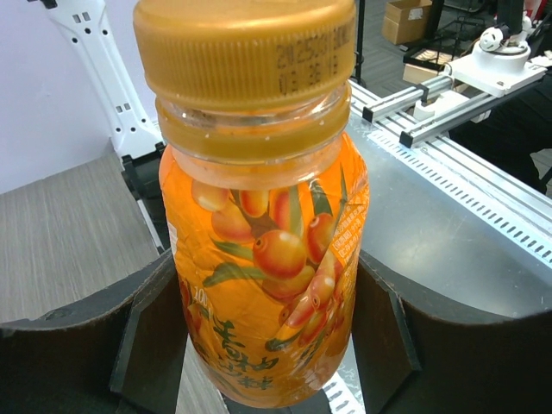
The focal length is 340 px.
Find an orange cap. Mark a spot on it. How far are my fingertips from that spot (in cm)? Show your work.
Where the fingertips would meet: pixel (269, 250), depth ≈ 14.9 cm
Orange cap: pixel (216, 55), depth ≈ 5.7 cm
Forward = object depth - fingertip depth = 5.7 - 14.9 = -9.2 cm
Right of the fingertips ≈ -0.7 cm
Down from the fingertips ≈ -4.4 cm
Straight-line distance = √(forward² + right² + down²) = √((-9.2)² + (-0.7)² + (-4.4)²) = 10.2 cm
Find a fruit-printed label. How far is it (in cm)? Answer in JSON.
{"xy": [265, 259], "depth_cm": 8.0}
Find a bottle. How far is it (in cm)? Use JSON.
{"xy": [263, 176], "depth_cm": 7.3}
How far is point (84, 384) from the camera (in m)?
0.06
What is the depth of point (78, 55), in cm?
38.3
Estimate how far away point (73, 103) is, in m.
0.66
